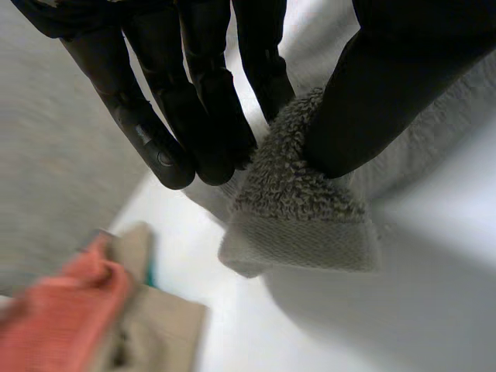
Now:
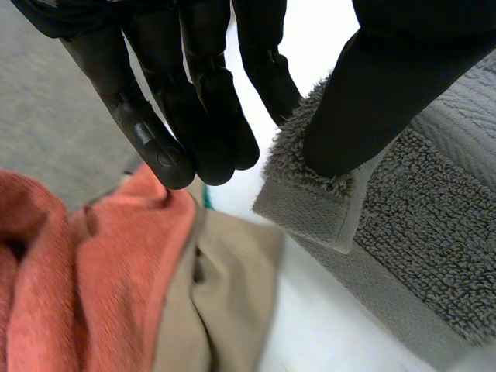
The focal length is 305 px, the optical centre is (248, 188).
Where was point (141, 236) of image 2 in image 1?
[64, 320]
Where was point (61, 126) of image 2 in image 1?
[28, 206]
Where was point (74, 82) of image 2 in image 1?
[43, 165]
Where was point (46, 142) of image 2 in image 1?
[12, 221]
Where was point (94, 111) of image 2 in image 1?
[62, 191]
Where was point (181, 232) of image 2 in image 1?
[106, 314]
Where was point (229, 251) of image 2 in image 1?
[154, 332]
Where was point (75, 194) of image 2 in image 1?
[38, 273]
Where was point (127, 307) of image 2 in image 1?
out of view
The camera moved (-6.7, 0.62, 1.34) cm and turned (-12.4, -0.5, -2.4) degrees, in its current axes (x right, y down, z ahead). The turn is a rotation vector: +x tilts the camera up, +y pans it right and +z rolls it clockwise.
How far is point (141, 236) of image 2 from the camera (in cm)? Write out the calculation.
Same point in image 1: (64, 320)
Lens distortion: small
Corrected for the turn = (64, 320) rotated by (12.4, 0.5, 2.4) degrees = (75, 240)
Disparity in x = 75 - 141 = -66 px
Pixels from centre = 75 - 248 = -173 px
Depth = (focal length * move right - pixels from centre * move ahead) / disparity = (305 * (-6.7) - (-173) * 1.34) / (-66) = (-2043.5 - (-231.82)) / (-66) = -1811.68 / (-66) = 27.4 cm
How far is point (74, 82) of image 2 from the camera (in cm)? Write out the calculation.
Same point in image 1: (43, 165)
Lens distortion: small
Corrected for the turn = (43, 165) rotated by (12.4, 0.5, 2.4) degrees = (41, 88)
Disparity in x = 41 - 74 = -33 px
Pixels from centre = 41 - 248 = -207 px
Depth = (focal length * move right - pixels from centre * move ahead) / disparity = (305 * (-6.7) - (-207) * 1.34) / (-33) = (-2043.5 - (-277.38)) / (-33) = -1766.12 / (-33) = 53.5 cm
